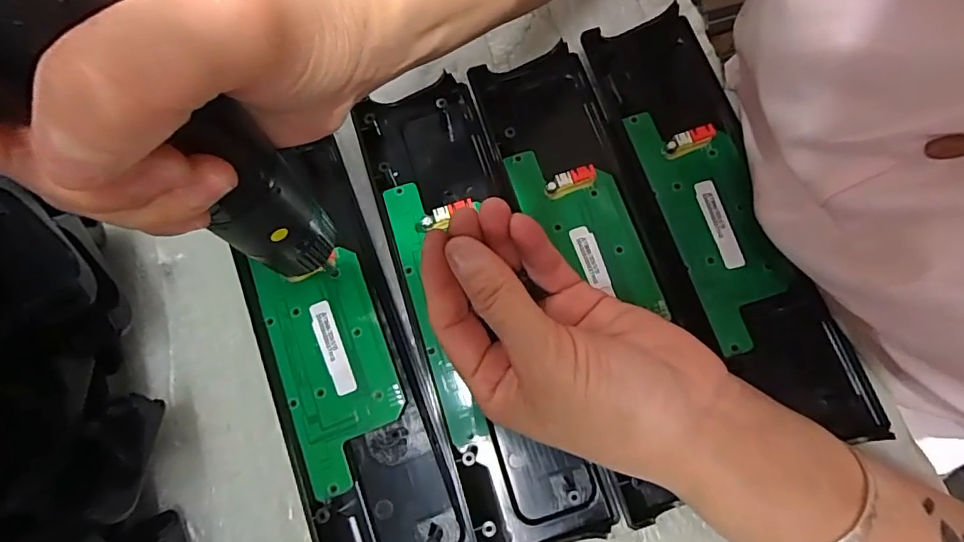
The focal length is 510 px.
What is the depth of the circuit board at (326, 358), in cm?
26.2
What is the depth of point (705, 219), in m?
0.264
